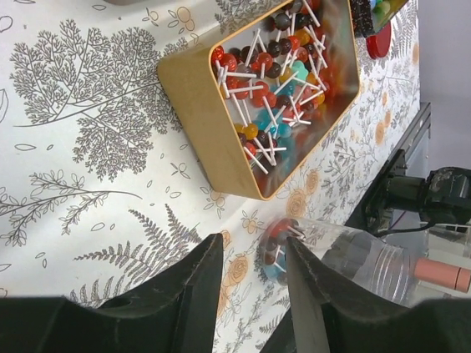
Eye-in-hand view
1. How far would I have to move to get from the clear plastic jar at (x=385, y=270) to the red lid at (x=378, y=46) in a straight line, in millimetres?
Approximately 339 millimetres
